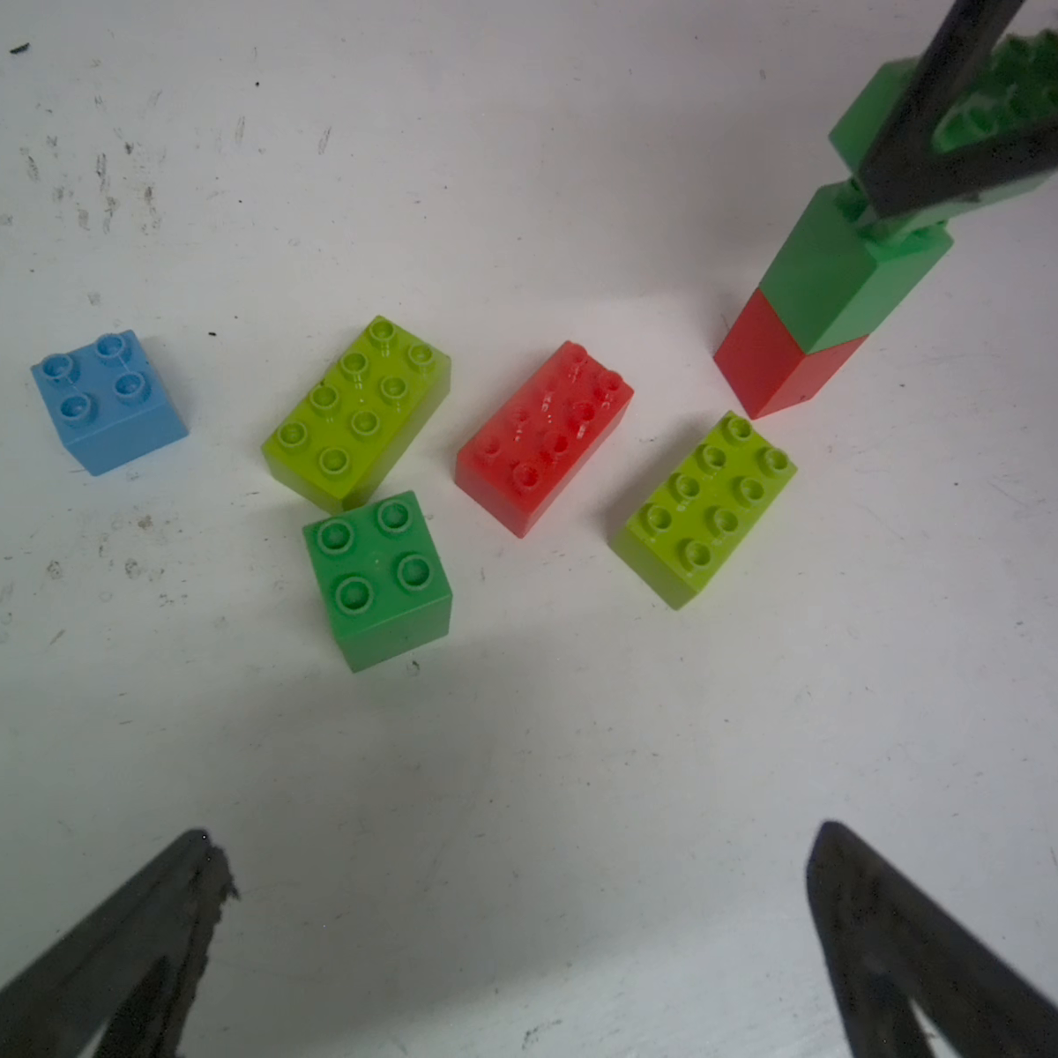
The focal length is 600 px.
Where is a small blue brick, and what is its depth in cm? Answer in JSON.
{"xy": [100, 387], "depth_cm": 18.7}
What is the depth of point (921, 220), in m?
0.155
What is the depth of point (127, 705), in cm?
17.0
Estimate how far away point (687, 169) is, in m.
0.298
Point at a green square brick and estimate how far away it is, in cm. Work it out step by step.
Pixel: (382, 578)
Edges: (324, 601), (440, 561)
Span in the image = √((440 - 324)² + (601 - 561)²) = 123 px
Real span ≈ 3.0 cm
Depth = focal length × real span / span in the image = 600 × 3.0 / 123 = 14.6 cm
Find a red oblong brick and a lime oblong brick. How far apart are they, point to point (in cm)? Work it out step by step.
Red oblong brick: at (517, 465), depth ≈ 19.7 cm
Lime oblong brick: at (341, 438), depth ≈ 19.3 cm
Offset in the image plane ≈ 5.8 cm
Depth offset = 19.7 - 19.3 = 0.4 cm
Straight-line distance = √(offset in the image plane² + depth offset²) = √(5.8² + 0.4²) = 5.8 cm
